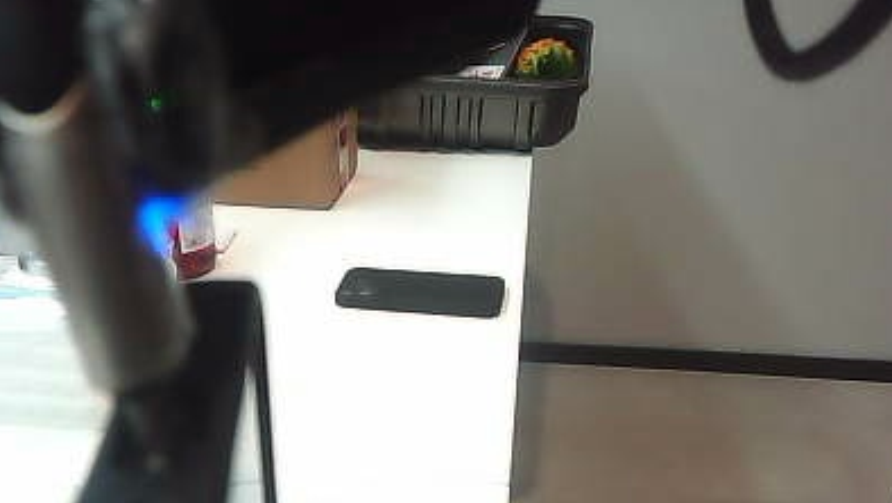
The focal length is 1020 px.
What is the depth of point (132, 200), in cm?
6.4
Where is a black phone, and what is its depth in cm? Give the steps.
Position in the image: (379, 291)
Edge pixels: (338, 287), (503, 298)
Span in pixels = √((503 − 338)² + (298 − 287)²) = 165 px
Real span ≈ 16.3 cm
Distance = focal length × real span / span in pixels = 1020 × 16.3 / 165 = 100.8 cm
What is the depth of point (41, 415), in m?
0.822
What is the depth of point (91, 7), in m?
0.061
